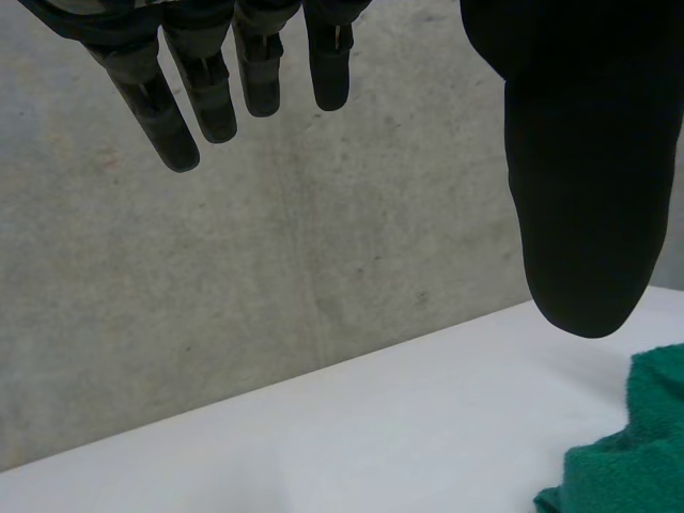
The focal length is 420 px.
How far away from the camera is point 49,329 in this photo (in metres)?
0.603

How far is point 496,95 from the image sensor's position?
31.37 inches

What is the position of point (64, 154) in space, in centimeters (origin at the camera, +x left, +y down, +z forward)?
(39.1, -14.9, 58.5)

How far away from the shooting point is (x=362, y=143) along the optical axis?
2.367 feet

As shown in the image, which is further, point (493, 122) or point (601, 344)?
point (493, 122)

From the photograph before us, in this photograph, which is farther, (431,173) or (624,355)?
(431,173)

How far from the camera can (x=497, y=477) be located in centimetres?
41.1

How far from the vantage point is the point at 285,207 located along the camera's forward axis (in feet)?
2.269

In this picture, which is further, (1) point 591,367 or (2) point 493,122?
(2) point 493,122

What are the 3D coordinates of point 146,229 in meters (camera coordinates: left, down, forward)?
(0.295, -0.046, 0.629)

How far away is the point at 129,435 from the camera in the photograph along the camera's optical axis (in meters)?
0.635

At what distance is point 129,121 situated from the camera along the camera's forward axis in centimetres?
60.5

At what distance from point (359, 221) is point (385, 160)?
0.117 metres

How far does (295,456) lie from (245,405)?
178mm

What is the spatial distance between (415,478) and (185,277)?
0.438 meters

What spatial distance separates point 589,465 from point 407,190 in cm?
55.2

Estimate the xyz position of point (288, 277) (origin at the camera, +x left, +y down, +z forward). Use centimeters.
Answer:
(9.2, 2.9, 70.6)

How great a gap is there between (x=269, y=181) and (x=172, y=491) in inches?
17.72

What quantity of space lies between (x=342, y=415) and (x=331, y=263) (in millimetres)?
258

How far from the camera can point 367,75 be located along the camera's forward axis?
70.9cm

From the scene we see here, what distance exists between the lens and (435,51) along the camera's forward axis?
745 mm
